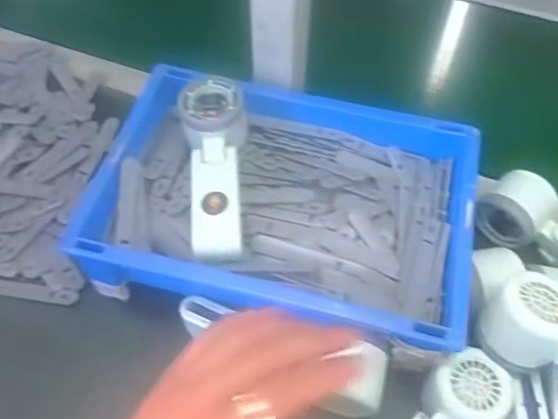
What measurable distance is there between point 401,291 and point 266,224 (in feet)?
0.41

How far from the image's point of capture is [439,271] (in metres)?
0.45

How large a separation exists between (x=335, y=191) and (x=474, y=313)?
0.504 ft

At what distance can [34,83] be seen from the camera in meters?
0.61

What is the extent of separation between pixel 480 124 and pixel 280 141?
4.048 ft

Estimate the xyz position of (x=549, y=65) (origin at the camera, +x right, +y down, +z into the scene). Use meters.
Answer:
(0.695, -0.369, 1.416)

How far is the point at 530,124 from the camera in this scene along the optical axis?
1487mm

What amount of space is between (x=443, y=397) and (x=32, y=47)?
1.936ft

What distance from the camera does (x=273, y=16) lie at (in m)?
0.47

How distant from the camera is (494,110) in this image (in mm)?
1551

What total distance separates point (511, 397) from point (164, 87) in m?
0.39

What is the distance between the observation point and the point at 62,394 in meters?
0.51

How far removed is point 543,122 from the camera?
4.807ft

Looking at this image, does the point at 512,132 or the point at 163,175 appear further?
the point at 512,132

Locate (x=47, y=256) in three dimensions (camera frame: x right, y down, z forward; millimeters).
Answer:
(-209, 42, 498)

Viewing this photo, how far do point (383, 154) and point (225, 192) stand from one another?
0.16 metres

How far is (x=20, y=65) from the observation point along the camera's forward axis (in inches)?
24.71

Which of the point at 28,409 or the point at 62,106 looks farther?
the point at 62,106

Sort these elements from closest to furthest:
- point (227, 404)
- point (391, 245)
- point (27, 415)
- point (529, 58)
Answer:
1. point (227, 404)
2. point (391, 245)
3. point (27, 415)
4. point (529, 58)

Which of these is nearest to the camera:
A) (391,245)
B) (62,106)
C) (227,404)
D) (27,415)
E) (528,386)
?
(227,404)

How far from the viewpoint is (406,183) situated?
19.61 inches

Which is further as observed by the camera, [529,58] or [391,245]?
[529,58]

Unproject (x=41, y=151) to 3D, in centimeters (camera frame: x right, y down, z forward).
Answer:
(-24.3, -5.9, 56.5)
